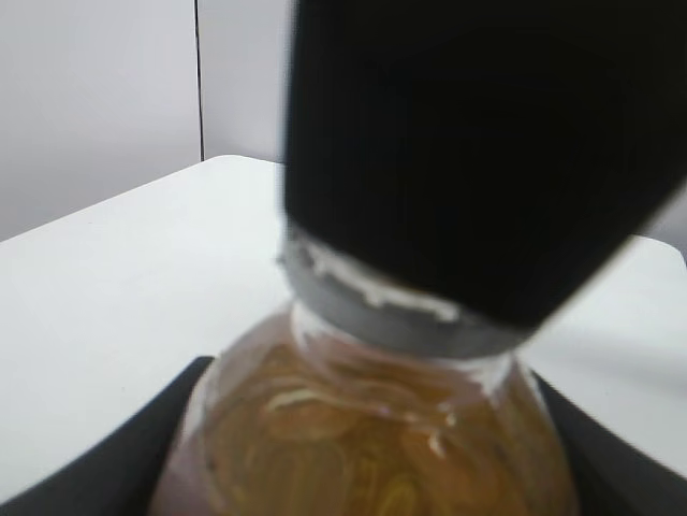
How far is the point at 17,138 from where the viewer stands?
57.6cm

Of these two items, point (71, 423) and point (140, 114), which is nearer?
point (71, 423)

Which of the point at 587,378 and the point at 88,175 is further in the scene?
the point at 88,175

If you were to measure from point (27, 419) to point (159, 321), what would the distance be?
11.0 cm

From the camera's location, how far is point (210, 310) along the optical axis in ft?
1.332

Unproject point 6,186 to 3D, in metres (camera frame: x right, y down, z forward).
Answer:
(-0.366, -0.058, 0.580)

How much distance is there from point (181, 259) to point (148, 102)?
0.344 m

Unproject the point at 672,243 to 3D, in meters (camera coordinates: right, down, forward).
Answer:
(0.388, 0.004, 0.628)

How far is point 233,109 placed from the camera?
0.791m

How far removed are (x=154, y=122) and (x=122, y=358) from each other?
1.576 feet

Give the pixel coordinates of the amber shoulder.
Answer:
(375, 441)

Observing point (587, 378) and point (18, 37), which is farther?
point (18, 37)

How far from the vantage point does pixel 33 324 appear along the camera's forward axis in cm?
36.7

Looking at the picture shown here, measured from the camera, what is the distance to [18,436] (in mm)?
277

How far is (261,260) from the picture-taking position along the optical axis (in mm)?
488

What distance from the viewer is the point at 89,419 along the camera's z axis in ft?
0.967

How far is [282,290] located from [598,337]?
25.3 cm

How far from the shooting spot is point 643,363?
1.267ft
